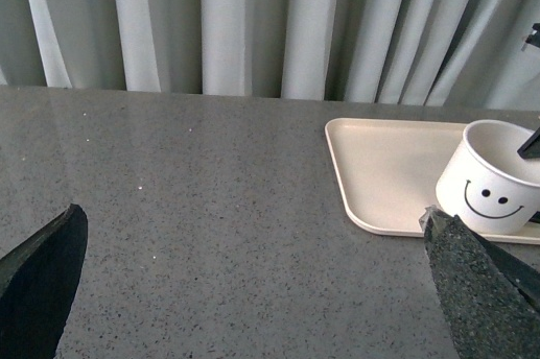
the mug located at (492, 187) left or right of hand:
Right.
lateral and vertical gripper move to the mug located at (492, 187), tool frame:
Right: 26 cm and down: 18 cm.
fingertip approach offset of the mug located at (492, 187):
24 cm.
